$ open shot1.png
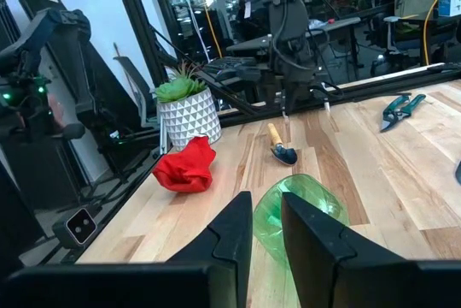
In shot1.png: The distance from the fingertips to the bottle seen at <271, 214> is 0.169m.
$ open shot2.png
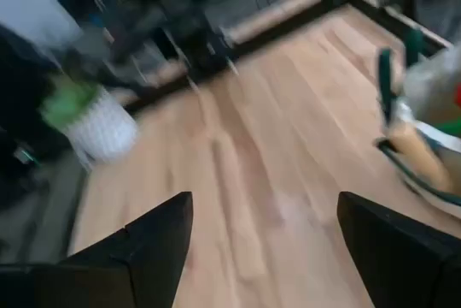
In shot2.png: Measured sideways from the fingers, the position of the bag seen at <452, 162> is 0.159m to the right.
